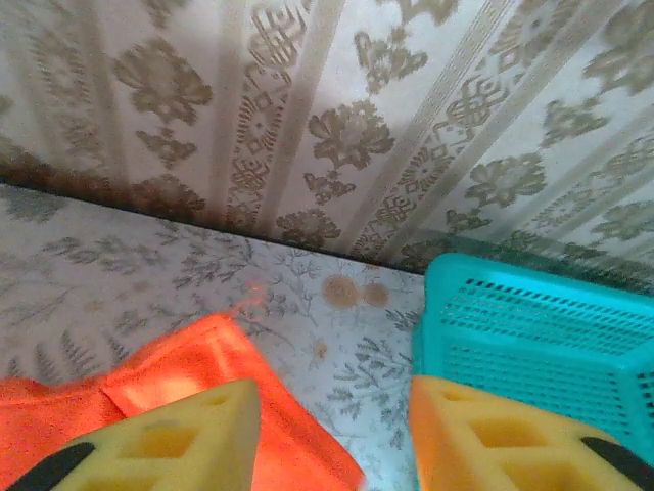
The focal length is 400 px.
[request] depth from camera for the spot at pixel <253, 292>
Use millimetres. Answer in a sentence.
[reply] The spot at pixel <253, 292> is at a depth of 395 millimetres.
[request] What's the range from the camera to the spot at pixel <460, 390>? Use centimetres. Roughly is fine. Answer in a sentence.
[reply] Seen from the camera, the spot at pixel <460, 390> lies at a depth of 8 centimetres.
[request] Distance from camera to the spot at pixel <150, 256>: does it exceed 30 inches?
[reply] No
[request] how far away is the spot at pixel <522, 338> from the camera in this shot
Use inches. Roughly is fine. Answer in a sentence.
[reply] The spot at pixel <522, 338> appears at a camera distance of 17 inches.
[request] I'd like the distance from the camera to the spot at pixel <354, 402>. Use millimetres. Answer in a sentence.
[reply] The distance between the lens and the spot at pixel <354, 402> is 372 millimetres.
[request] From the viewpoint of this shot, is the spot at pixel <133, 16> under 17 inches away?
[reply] Yes
